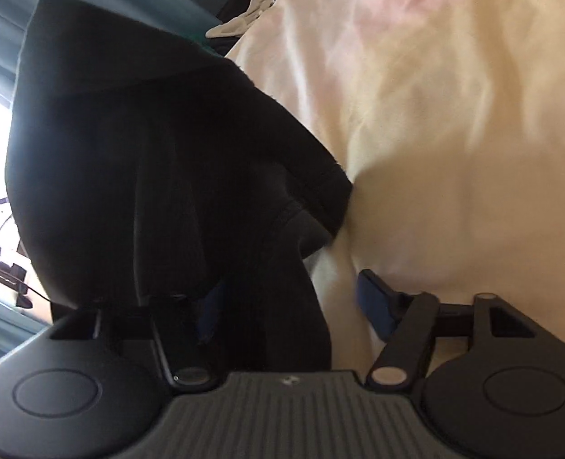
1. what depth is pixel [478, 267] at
That's 11.3 centimeters.
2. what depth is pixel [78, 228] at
That's 9.5 centimeters.
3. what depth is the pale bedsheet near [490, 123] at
That's 12.9 centimeters.
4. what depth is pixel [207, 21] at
That's 119.6 centimeters.
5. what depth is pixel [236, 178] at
That's 12.0 centimeters.
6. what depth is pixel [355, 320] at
That's 14.2 centimeters.
